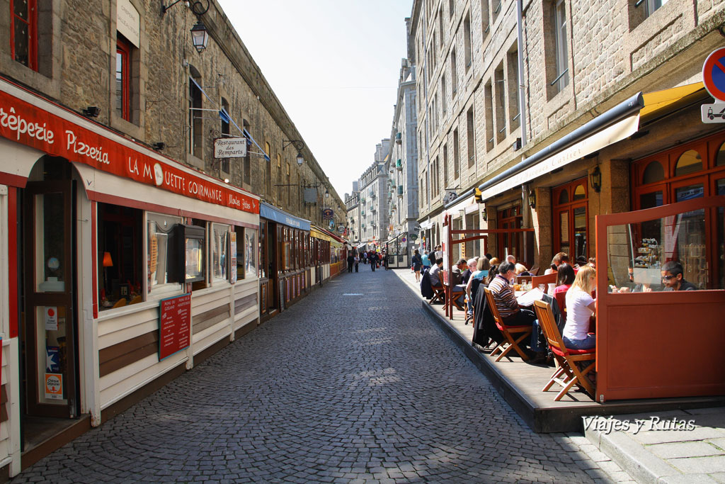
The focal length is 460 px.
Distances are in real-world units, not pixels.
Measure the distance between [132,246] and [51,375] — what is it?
3664 millimetres

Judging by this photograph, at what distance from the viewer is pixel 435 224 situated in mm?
24938

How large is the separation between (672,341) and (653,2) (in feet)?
16.2

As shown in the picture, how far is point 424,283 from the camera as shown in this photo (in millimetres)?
12742

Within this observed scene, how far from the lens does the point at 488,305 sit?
21.2 feet

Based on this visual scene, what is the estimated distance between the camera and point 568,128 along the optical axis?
8.47 metres

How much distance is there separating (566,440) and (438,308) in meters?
7.77

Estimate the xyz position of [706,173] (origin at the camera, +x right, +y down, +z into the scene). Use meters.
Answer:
(4.21, -0.84, 5.66)

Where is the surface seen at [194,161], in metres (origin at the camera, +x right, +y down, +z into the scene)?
(-3.32, -1.58, 9.13)

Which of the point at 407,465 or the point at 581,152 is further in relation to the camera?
the point at 581,152

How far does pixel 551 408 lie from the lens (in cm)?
407

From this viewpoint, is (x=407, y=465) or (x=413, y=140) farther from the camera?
(x=413, y=140)

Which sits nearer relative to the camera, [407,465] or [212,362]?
[407,465]

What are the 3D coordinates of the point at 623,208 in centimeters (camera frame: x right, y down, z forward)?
(407, -52, 722)

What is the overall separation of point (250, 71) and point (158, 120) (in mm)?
6503

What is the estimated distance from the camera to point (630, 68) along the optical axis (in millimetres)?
6578

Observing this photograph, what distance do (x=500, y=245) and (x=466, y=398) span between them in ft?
33.0

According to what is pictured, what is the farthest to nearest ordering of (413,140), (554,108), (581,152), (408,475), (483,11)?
1. (413,140)
2. (483,11)
3. (554,108)
4. (581,152)
5. (408,475)

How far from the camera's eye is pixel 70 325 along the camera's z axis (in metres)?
4.43

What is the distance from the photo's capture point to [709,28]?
15.7 ft

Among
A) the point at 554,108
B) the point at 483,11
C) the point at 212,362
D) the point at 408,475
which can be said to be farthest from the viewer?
the point at 483,11

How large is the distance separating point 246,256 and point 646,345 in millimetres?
7727

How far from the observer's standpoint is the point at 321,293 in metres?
20.1
